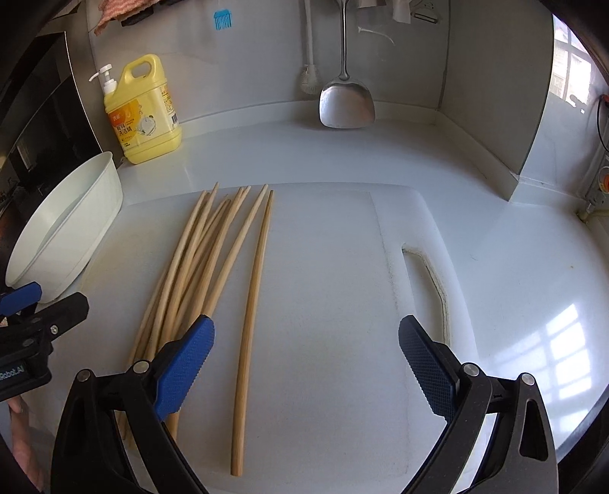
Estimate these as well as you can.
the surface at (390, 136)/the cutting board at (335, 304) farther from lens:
the surface at (390, 136)
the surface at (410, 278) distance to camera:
0.168 m
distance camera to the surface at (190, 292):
0.159 m
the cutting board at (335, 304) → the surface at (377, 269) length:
0.044 m
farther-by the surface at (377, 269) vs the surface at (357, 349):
0.035 m
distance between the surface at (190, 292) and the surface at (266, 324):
0.064 m
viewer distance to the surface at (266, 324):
0.149 m
